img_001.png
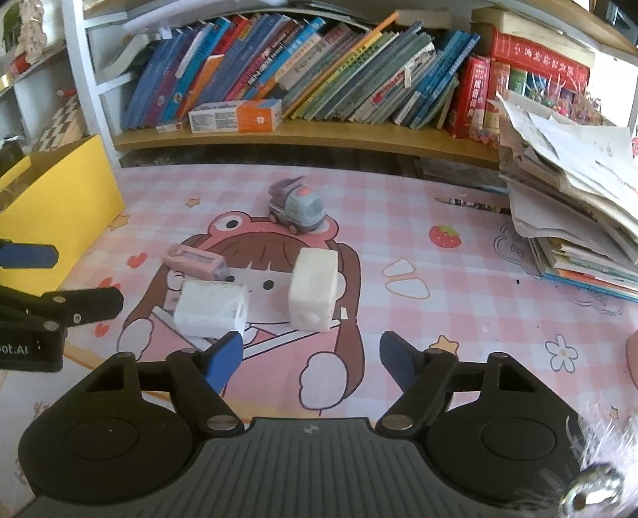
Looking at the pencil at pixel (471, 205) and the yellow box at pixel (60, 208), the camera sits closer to the yellow box.
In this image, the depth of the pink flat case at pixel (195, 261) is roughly 0.262 metres.
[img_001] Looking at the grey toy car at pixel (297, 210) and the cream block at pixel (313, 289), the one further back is the grey toy car.
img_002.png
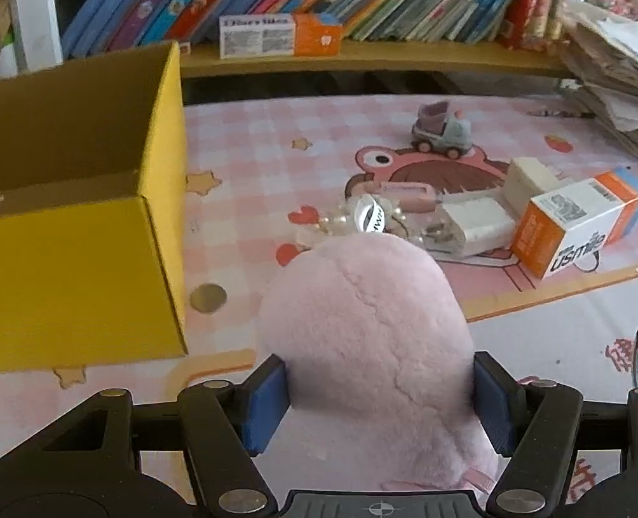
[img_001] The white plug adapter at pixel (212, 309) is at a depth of 0.209 metres.
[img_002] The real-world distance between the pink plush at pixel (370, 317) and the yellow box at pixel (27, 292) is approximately 0.186 metres.
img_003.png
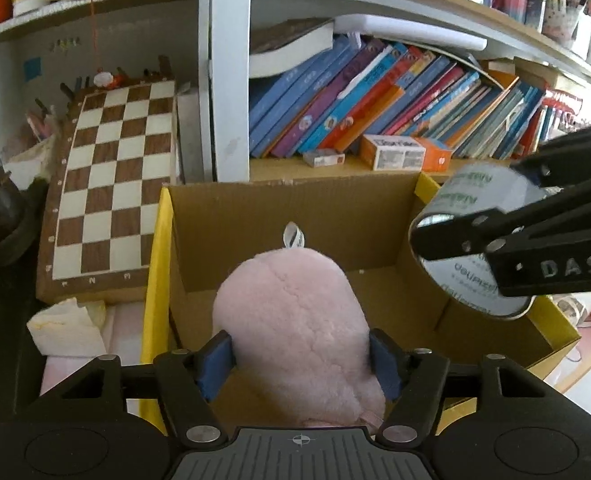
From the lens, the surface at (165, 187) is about 0.250 metres away.
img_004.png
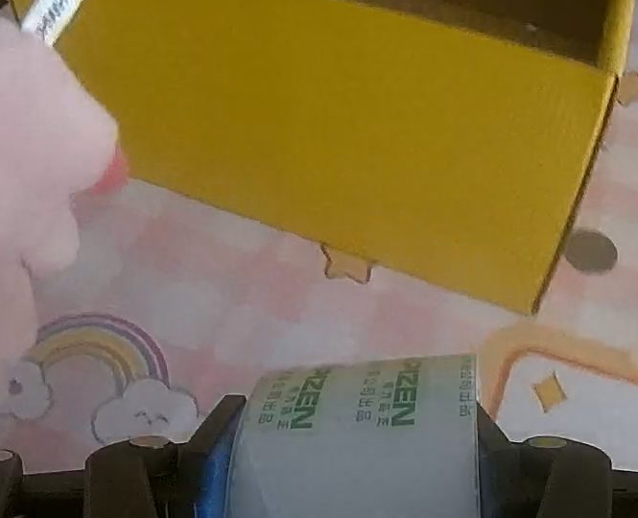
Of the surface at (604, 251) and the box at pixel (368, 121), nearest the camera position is the box at pixel (368, 121).
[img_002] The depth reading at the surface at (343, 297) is 0.139 metres.
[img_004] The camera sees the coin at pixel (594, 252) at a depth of 0.296 metres.
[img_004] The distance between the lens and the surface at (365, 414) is 0.114 metres.
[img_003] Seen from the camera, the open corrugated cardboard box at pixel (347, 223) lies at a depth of 0.313 metres.
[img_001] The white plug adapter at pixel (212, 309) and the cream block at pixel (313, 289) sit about 0.076 metres from each other.
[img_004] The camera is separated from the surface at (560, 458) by 0.091 metres.
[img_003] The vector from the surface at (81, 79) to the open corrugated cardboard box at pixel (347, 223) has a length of 0.511 metres.
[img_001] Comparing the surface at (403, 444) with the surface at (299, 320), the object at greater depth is the surface at (299, 320).
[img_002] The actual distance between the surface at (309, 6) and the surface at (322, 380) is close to 0.543 metres.
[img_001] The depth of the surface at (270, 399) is 0.187 metres.
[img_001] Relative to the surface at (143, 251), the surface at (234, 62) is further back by 0.097 metres.
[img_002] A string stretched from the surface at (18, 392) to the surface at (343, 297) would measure 0.237 metres.
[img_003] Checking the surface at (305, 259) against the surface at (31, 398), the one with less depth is the surface at (305, 259).
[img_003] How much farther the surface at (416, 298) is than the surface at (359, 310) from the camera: 0.184 metres.
